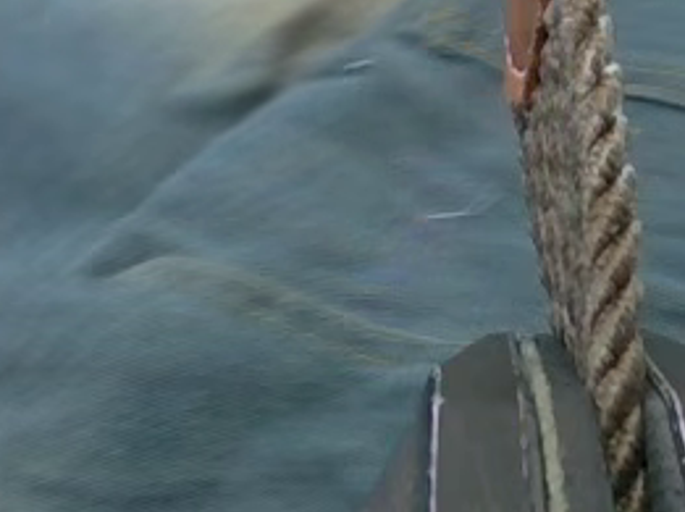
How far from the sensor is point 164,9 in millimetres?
295

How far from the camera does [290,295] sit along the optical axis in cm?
22.2

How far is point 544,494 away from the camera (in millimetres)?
63

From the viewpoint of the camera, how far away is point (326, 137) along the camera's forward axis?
0.244m

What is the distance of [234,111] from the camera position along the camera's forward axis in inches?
10.29

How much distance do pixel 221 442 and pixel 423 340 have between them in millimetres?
45

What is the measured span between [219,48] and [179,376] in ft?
0.312

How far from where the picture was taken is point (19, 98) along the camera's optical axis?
0.296 meters

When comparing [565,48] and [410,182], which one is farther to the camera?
[410,182]

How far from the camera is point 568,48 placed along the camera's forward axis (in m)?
0.083

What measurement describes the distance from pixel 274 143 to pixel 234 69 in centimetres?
3.1

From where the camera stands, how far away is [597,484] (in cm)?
6.3

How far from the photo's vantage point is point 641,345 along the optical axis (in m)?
0.074

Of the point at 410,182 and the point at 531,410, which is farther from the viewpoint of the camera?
the point at 410,182

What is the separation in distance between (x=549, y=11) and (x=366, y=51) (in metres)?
0.171

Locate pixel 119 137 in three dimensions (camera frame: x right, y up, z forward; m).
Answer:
(-0.054, 0.029, 0.272)

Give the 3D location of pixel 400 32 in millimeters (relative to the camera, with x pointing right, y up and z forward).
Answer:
(15, 53, 255)

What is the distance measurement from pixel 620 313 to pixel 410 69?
0.588ft

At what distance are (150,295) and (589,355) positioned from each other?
6.75 inches

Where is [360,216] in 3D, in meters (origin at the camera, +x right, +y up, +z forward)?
(0.005, 0.008, 0.229)
